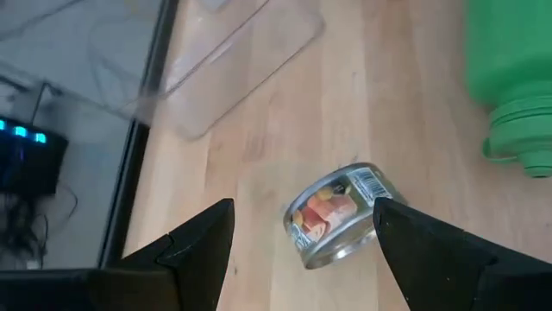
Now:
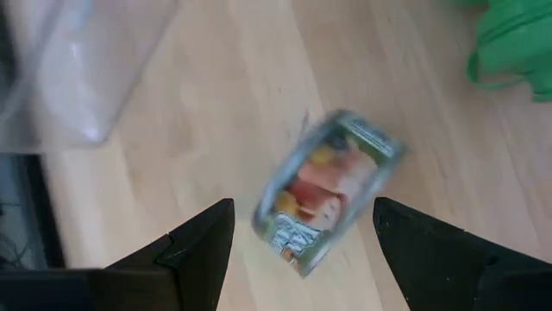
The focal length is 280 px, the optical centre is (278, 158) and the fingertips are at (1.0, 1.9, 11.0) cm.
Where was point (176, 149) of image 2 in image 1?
[249, 157]
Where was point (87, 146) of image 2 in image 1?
[184, 138]
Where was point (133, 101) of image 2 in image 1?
[232, 115]
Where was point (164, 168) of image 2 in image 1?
[235, 168]
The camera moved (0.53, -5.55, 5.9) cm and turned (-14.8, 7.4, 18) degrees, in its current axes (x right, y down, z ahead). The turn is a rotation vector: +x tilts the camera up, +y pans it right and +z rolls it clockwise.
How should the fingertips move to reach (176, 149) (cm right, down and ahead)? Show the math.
Same point in image 1: (249, 157)
Lens distortion: small
With the camera's turn undone = (249, 157) rotated by (14.8, -7.4, -18) degrees = (200, 99)
Parallax in y = 99 - 149 = -50 px
Pixels from centre = 99 - 158 = -59 px
Depth = (focal length · move down - pixels from centre · move ahead) / parallax = (280 · (-5.55) - (-59) · 5.9) / (-50) = (-1554 - (-348.1)) / (-50) = -1205.9 / (-50) = 24.1 cm
Right of the camera = (x - centre x) · depth / focal length = (176 - 278) · 24.1 / 280 = -8.8 cm
Down from the camera = (y - centre y) · depth / focal length = (149 - 158) · 24.1 / 280 = -0.8 cm
From the fingertips = (right, down, depth) - fingertips = (-8.8, -0.8, 24.1) - (1.0, 1.9, 11.0) = (-9.8, -2.7, 13.1) cm
If I closed now, would that point be between the fingertips? no
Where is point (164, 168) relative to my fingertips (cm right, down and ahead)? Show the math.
Same point in image 1: (235, 168)
Lens distortion: small
With the camera's turn undone = (235, 168) rotated by (14.8, -7.4, -18) degrees = (190, 115)
Parallax in y = 115 - 168 = -53 px
Pixels from centre = 115 - 158 = -43 px
Depth = (focal length · move down - pixels from centre · move ahead) / parallax = (280 · (-5.55) - (-43) · 5.9) / (-53) = (-1554 - (-253.7)) / (-53) = -1300.3 / (-53) = 24.5 cm
Right of the camera = (x - centre x) · depth / focal length = (164 - 278) · 24.5 / 280 = -10.0 cm
Down from the camera = (y - centre y) · depth / focal length = (168 - 158) · 24.5 / 280 = 0.9 cm
From the fingertips = (right, down, depth) - fingertips = (-10.0, 0.9, 24.5) - (1.0, 1.9, 11.0) = (-11.0, -1.0, 13.5) cm
If I closed now, would that point be between the fingertips? no
